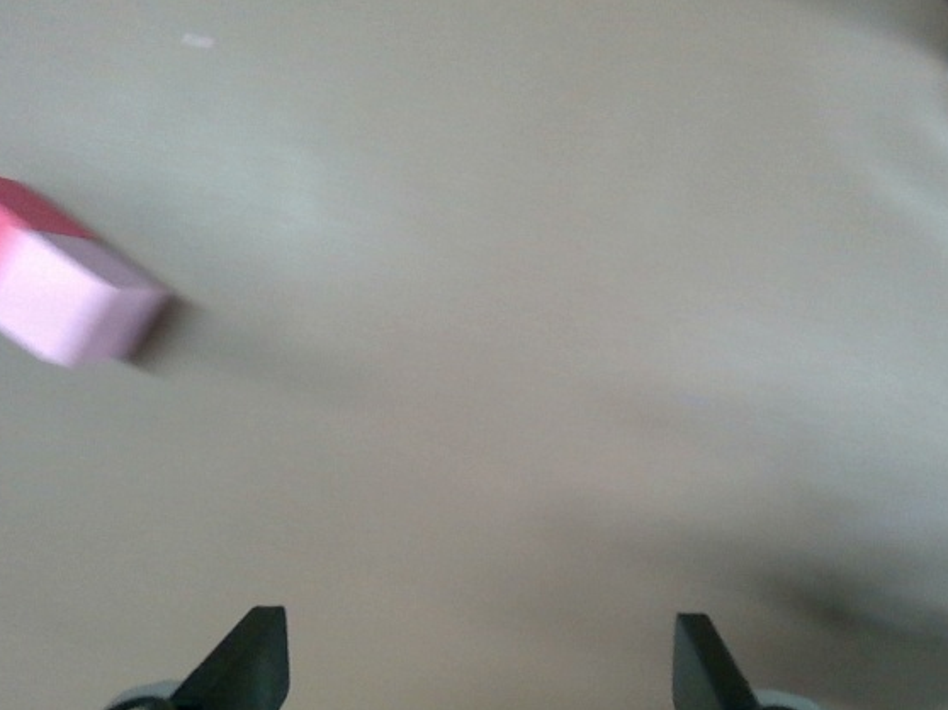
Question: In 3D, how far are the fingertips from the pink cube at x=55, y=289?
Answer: ~37.1 centimeters

